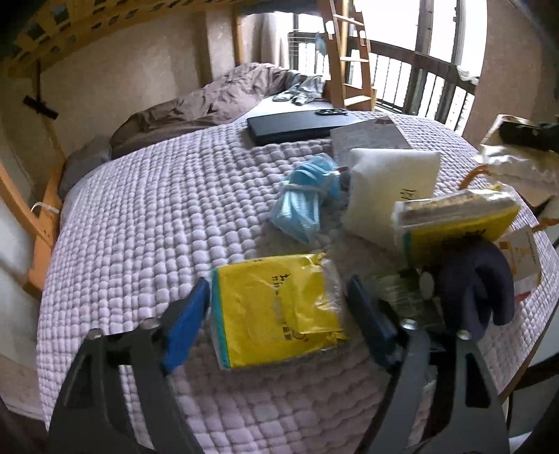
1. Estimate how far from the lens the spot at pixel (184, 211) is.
0.18 m.
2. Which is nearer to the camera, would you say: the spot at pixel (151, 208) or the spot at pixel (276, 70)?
The spot at pixel (151, 208).
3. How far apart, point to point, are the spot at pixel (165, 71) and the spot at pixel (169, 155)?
2.20 m.
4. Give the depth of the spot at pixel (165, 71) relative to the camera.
1.52 m.
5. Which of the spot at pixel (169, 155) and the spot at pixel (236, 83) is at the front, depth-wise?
The spot at pixel (169, 155).
